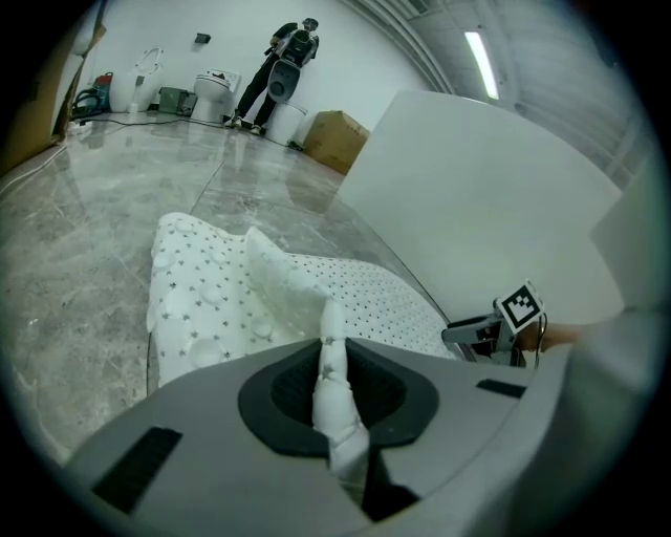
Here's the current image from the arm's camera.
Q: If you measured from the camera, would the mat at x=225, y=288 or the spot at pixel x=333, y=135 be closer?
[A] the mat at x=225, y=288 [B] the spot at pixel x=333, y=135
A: [A]
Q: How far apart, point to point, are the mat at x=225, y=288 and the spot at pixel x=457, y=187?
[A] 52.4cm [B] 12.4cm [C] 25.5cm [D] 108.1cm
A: [A]
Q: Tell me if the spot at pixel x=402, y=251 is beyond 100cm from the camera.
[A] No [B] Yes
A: [A]
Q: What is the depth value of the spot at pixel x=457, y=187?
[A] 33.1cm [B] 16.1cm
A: [A]
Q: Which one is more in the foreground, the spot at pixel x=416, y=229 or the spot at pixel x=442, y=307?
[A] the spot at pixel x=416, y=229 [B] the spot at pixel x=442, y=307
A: [B]
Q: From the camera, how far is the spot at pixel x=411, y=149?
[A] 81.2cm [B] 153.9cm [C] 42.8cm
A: [C]
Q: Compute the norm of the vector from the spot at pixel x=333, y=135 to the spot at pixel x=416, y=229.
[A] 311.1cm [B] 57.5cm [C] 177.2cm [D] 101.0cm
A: [C]
